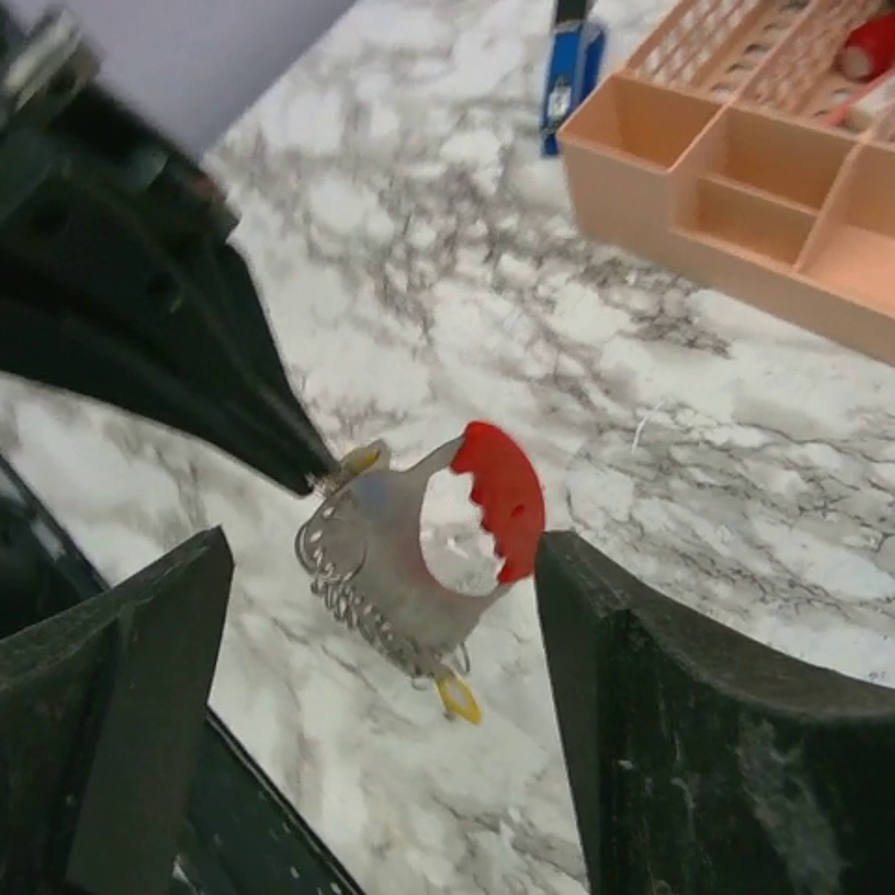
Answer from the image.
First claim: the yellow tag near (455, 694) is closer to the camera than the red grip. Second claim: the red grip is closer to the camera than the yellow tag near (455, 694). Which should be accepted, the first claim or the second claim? the second claim
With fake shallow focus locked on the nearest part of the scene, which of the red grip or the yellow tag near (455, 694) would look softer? the yellow tag
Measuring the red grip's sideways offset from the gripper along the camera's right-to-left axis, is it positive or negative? negative
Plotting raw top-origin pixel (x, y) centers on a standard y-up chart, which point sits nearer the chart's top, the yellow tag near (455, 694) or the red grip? the yellow tag
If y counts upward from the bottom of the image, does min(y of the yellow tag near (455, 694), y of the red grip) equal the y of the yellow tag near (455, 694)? yes
